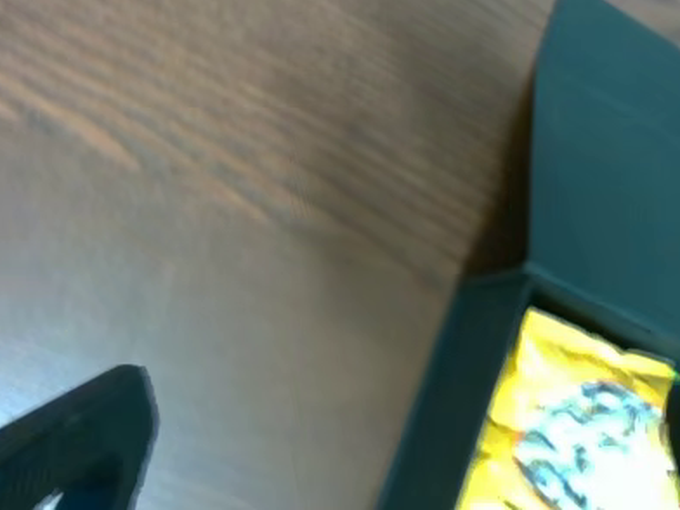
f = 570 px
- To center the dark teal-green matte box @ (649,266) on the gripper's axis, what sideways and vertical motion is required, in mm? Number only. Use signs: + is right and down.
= 133, 95
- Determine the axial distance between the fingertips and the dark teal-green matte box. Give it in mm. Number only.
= 187
